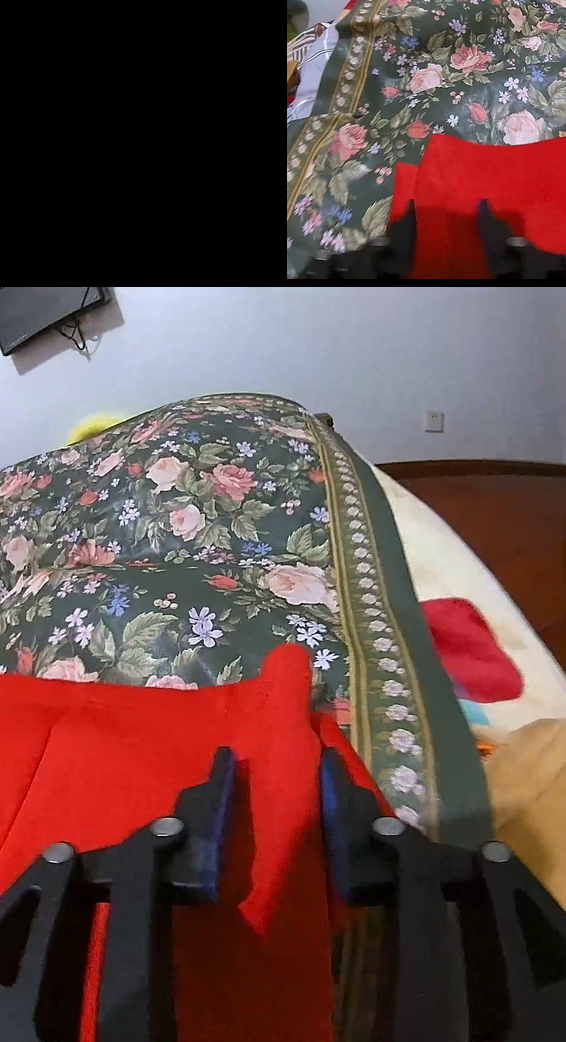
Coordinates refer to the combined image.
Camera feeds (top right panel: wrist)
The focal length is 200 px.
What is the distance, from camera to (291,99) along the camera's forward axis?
0.355 metres

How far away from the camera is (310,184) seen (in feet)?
0.577

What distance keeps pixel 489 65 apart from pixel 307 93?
26.4cm

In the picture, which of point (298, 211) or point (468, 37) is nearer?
point (298, 211)

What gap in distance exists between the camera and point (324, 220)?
0.510 ft

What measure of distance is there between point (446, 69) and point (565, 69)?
0.159m

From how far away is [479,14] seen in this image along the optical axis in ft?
0.805

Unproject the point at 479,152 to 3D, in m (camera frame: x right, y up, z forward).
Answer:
(0.039, -0.010, 0.141)

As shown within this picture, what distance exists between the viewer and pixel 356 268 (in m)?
0.061

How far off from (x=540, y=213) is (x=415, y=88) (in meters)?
0.215

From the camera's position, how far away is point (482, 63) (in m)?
0.262

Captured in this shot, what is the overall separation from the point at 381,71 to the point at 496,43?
183 millimetres

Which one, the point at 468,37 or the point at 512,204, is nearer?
the point at 512,204

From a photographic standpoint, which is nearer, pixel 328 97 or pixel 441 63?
pixel 328 97

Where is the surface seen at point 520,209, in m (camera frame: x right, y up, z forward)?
(0.058, -0.044, 0.107)

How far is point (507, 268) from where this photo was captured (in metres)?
0.060

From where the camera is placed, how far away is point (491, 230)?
0.085 m
